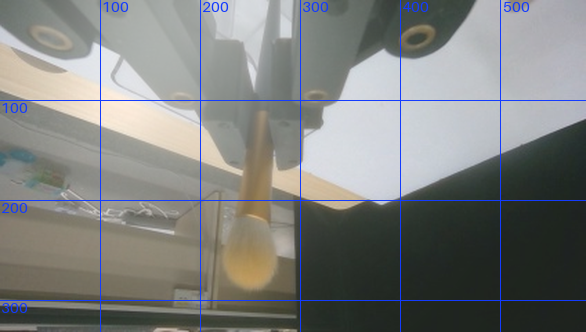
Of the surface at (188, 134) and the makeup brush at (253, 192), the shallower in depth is the makeup brush at (253, 192).
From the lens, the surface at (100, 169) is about 63 inches away.
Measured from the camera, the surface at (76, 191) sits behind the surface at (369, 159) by 52 inches.
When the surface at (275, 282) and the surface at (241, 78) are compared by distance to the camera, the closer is the surface at (241, 78).
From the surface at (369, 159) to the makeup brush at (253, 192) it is 15 inches.
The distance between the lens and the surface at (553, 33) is 11 inches.
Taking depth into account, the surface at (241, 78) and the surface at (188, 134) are 14 inches apart.
